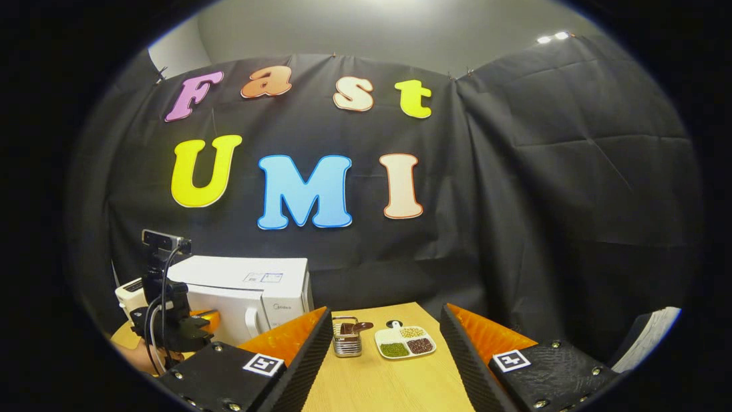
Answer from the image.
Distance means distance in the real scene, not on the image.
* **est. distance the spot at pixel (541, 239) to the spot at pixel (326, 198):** 79.7 cm.
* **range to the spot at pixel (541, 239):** 55.4 cm.
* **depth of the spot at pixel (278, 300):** 33.8 cm.
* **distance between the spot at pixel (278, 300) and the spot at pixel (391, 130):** 80.4 cm.
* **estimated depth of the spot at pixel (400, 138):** 85.8 cm.
